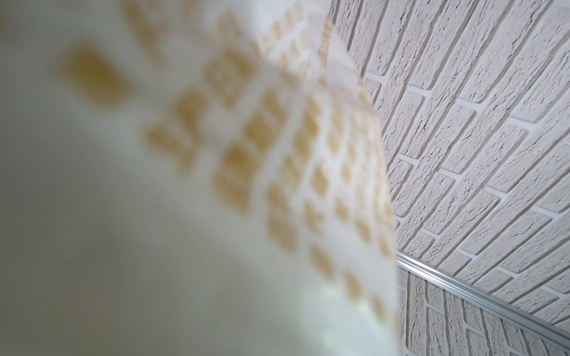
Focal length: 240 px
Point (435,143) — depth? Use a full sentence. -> From the viewpoint of this photo, point (435,143) is 54.9cm away.
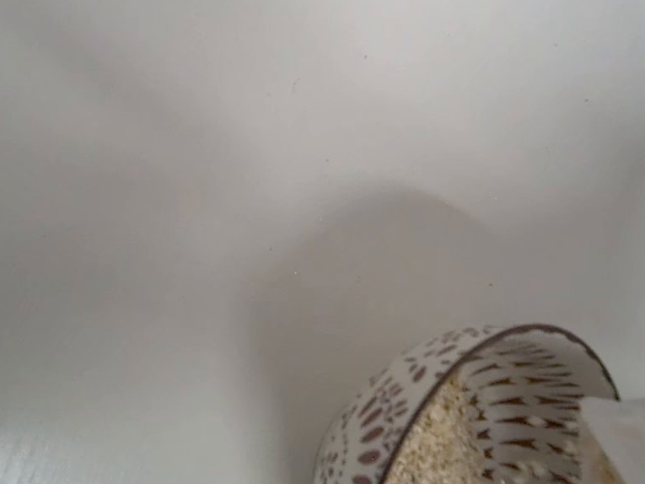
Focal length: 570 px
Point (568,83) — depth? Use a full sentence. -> From the viewpoint of this photo, point (568,83) is 24.9cm away.
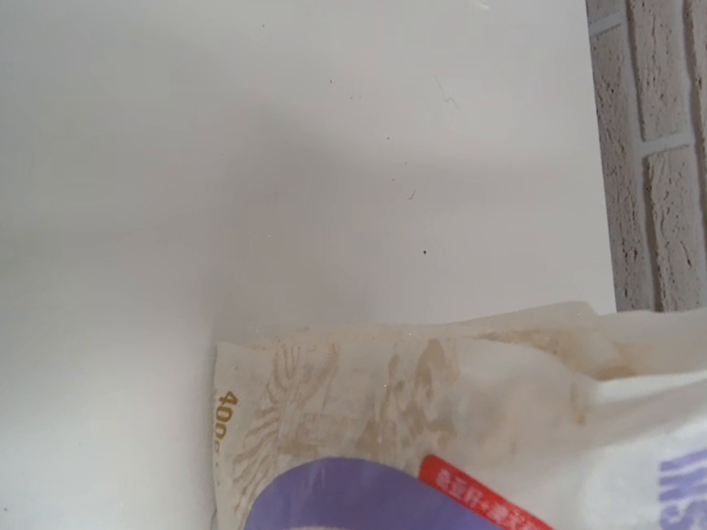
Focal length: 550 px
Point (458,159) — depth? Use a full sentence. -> From the viewpoint of this photo, point (458,159) is 32.9cm away.
